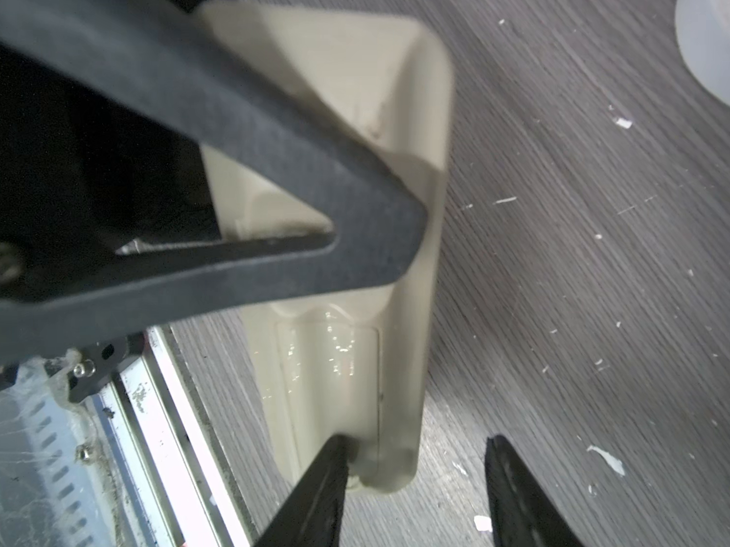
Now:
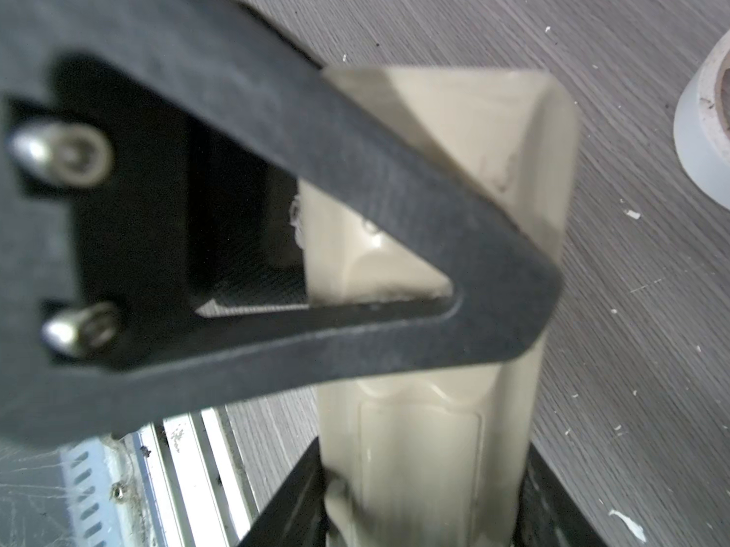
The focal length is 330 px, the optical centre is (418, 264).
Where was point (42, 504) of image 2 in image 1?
[12, 469]
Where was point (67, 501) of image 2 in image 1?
[36, 465]
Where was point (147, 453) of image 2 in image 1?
[110, 414]
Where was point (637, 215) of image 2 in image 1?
[628, 124]
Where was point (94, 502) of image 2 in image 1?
[63, 464]
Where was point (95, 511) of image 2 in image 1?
[65, 473]
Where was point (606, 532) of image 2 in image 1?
[584, 468]
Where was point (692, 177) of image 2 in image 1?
[694, 73]
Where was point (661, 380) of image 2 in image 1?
[647, 309]
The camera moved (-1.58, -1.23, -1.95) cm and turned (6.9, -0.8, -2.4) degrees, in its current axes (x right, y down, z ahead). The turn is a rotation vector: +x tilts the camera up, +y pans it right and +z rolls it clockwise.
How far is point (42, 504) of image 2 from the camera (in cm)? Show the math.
Match in image 1: (12, 469)
Lens distortion: small, but non-square pixels can throw off triangulation
Depth by eye ≈ 23.1 cm
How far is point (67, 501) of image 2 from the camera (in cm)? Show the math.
Match in image 1: (36, 465)
Lens distortion: small, but non-square pixels can throw off triangulation
Depth by eye ≈ 22.6 cm
